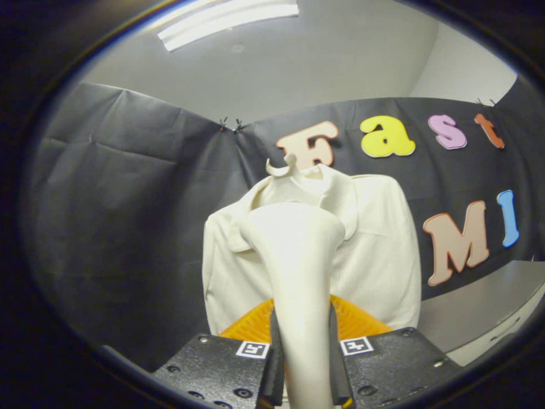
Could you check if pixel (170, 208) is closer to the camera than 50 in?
Yes.

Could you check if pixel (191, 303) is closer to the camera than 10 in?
No.

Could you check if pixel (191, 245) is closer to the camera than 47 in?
Yes.

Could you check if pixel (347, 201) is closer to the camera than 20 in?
Yes.

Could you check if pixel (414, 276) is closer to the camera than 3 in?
No.

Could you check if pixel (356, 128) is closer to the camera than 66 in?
Yes.

